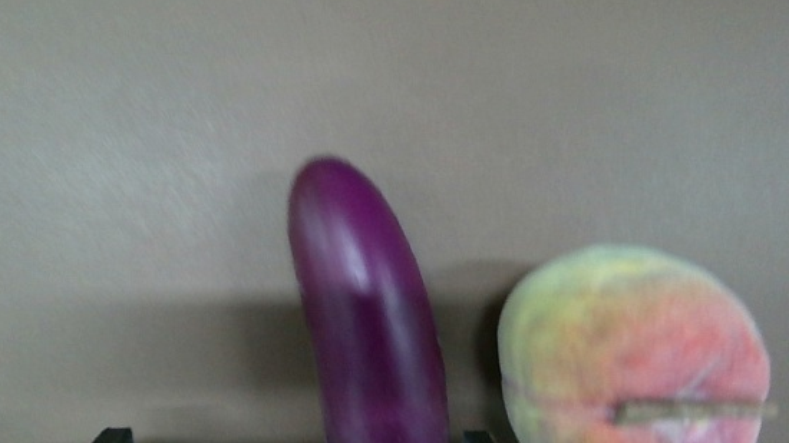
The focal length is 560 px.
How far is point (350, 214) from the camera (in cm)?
16.6
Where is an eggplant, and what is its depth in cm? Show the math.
Pixel: (366, 304)
Edges: (318, 371), (440, 356)
Span in the image = √((440 - 318)² + (371 - 356)²) = 123 px
Real span ≈ 3.8 cm
Distance from the camera = focal length · real span / span in the image = 560 · 3.8 / 123 = 17.3 cm
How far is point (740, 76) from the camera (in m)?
0.227
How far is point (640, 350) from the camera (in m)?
0.148
